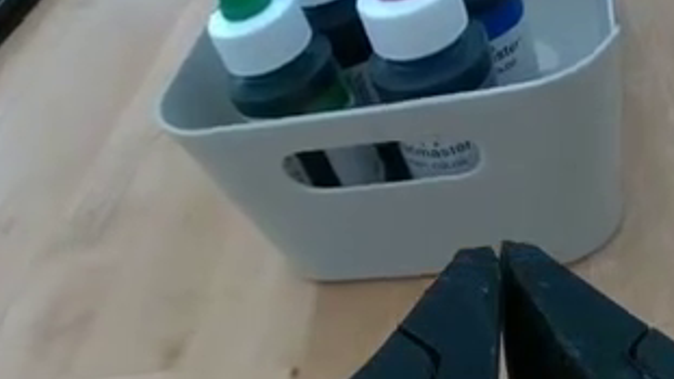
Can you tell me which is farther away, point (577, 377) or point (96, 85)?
point (96, 85)
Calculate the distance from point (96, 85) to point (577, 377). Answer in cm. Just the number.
41.7
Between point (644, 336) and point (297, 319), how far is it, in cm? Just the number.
19.1
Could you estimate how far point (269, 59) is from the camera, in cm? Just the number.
20.5
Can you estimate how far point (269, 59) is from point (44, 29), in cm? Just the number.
39.4
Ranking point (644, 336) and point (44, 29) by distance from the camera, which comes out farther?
point (44, 29)
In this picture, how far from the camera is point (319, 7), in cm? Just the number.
22.8
